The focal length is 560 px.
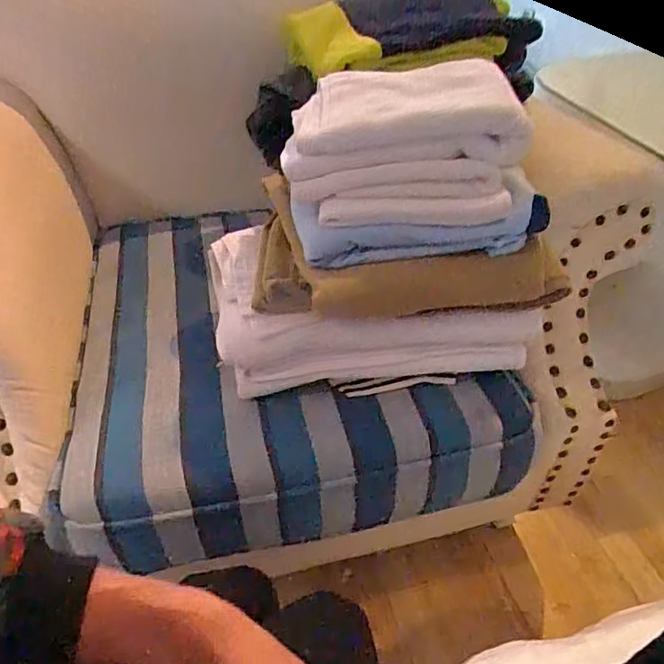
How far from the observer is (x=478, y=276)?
24.63 inches

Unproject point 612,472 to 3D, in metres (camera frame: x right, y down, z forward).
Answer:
(0.548, 0.275, 1.090)

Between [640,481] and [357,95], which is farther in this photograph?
[640,481]

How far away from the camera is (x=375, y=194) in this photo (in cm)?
59.6

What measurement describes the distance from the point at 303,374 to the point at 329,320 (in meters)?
0.078

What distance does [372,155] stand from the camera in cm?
59.1

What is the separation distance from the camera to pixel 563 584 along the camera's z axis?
100.7 cm

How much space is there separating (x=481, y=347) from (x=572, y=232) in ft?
0.637

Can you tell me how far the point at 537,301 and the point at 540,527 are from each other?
0.567 m

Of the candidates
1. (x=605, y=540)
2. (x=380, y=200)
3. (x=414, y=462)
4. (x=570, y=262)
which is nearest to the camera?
(x=380, y=200)

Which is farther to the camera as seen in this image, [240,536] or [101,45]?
[101,45]

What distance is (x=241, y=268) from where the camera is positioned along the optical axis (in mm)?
696

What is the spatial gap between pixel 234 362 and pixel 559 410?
44.1 cm

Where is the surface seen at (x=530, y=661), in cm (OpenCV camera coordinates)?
(15.4, 25.5, 43.1)

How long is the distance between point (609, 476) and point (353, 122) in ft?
2.887

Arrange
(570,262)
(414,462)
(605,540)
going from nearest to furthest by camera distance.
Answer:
(414,462)
(570,262)
(605,540)

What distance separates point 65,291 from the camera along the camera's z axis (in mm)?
1052

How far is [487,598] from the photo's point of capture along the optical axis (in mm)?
932

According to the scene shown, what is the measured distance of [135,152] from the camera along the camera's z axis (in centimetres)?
120.4

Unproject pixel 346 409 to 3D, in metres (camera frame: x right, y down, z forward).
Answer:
(0.018, 0.096, 0.690)

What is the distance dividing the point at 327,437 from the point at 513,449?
23.3 cm

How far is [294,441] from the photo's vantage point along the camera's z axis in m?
0.666

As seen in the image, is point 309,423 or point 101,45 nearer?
point 309,423
